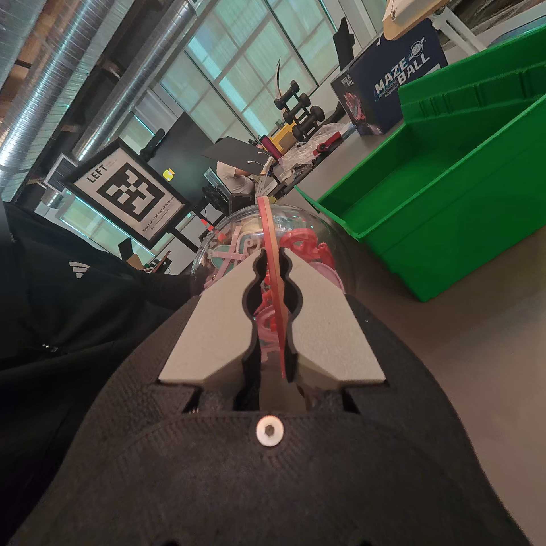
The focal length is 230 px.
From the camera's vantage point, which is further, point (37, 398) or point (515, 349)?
point (37, 398)

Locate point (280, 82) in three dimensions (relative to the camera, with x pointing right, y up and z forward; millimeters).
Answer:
(146, 3701, 4446)

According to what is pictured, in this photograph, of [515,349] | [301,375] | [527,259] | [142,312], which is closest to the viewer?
[301,375]

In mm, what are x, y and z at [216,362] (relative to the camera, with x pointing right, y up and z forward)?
(-17, -26, 68)

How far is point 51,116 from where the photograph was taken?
9.278ft

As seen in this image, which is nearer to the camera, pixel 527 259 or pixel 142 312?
pixel 527 259

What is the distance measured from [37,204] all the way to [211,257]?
20.338 ft

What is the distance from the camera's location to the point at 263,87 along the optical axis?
14.696ft

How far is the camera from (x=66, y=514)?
3.9 centimetres

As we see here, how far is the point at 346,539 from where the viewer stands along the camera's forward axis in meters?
0.037

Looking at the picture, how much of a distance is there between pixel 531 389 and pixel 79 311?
0.441m

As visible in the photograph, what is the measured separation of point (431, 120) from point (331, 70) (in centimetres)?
555.7

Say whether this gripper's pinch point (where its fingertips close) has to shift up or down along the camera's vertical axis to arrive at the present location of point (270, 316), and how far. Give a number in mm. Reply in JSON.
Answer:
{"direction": "down", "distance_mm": 44}

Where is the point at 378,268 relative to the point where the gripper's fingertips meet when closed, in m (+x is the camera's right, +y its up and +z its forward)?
(0.127, -0.009, 0.124)

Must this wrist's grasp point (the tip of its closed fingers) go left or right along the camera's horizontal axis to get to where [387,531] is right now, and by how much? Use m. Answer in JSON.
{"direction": "right", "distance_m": 0.018}

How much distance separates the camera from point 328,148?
34.43 inches

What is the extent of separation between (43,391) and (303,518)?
0.317 metres

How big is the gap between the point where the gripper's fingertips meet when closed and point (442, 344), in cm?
14.9

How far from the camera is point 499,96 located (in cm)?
23.0

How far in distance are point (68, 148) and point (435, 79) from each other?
565.1 cm

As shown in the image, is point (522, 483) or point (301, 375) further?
point (522, 483)

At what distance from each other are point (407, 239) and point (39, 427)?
1.191 ft

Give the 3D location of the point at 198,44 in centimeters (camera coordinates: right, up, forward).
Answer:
(-132.6, 409.1, 410.1)

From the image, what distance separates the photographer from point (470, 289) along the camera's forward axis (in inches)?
7.42

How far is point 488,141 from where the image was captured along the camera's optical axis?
0.135 metres

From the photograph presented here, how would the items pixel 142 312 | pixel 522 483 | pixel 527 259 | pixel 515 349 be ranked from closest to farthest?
pixel 522 483
pixel 515 349
pixel 527 259
pixel 142 312

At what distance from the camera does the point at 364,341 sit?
7.5 cm
